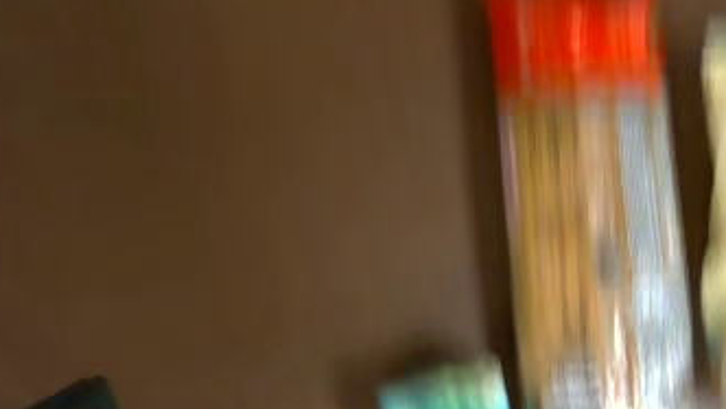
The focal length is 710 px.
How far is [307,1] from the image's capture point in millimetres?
314

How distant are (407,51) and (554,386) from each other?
0.523ft

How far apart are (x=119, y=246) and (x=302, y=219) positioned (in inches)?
2.85

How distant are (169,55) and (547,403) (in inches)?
8.43

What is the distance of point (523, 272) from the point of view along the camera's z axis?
300mm

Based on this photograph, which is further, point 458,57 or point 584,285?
point 458,57

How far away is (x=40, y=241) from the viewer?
30.0 centimetres

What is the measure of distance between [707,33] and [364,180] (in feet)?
0.632

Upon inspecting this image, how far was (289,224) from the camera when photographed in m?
0.312

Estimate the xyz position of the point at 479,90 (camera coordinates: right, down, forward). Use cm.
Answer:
(5.5, -5.3, 32.3)

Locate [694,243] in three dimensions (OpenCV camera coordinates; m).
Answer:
(0.157, 0.019, 0.320)

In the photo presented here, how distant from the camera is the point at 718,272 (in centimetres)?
29.1

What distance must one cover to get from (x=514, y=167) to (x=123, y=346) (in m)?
0.174

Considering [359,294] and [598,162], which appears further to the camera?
[359,294]

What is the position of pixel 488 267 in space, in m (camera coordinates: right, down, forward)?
(0.058, 0.029, 0.323)

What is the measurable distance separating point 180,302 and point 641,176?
0.199m

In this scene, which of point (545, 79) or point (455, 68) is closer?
point (545, 79)

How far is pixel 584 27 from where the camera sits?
295mm

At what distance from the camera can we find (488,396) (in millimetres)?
302

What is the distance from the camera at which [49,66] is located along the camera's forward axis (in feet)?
0.988

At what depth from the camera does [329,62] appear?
0.315m
